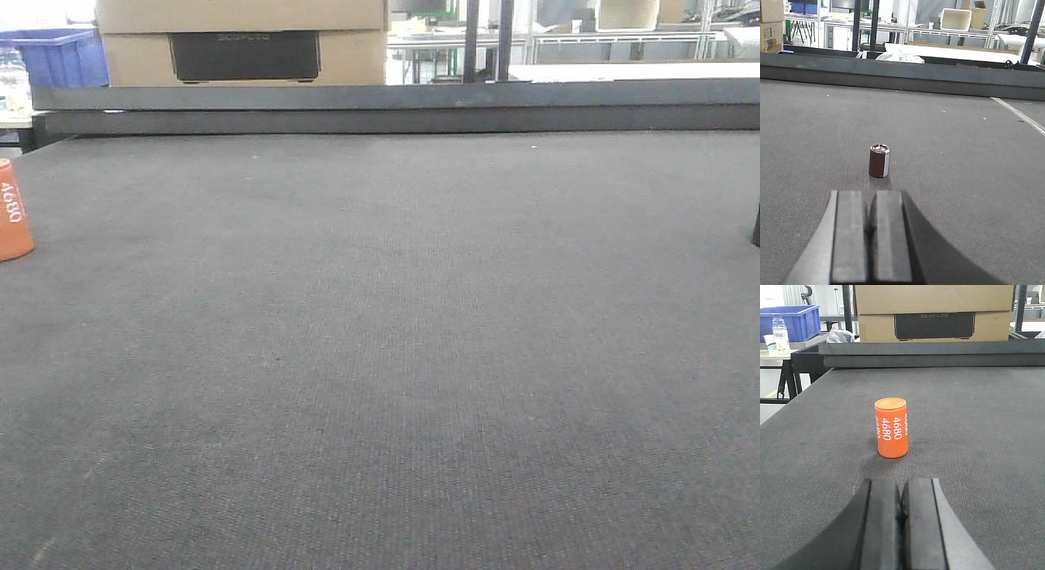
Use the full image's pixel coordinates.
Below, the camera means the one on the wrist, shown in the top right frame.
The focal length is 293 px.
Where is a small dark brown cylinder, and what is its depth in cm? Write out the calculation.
Position in the image: (879, 161)
Edge pixels: (878, 177), (880, 144)
Size in the image = sqrt((880 - 878)^2 + (177 - 144)^2) = 33 px
Actual size: about 4.9 cm
Depth = focal length * actual size / size in the image = 293 * 4.9 / 33 = 43.5 cm
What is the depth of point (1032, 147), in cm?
57.3
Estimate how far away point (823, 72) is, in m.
0.872
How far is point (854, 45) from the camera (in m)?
1.860
